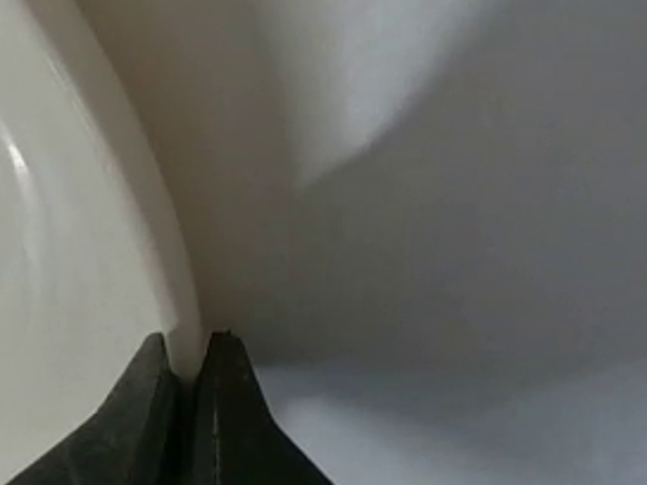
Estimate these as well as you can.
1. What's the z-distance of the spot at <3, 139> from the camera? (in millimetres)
137 mm.
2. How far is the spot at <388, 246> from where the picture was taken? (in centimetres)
13 cm.
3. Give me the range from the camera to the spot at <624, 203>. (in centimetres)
11 cm.
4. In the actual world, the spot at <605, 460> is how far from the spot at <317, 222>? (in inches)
2 in.
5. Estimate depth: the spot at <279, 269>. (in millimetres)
136 mm.
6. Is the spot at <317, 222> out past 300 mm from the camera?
No.
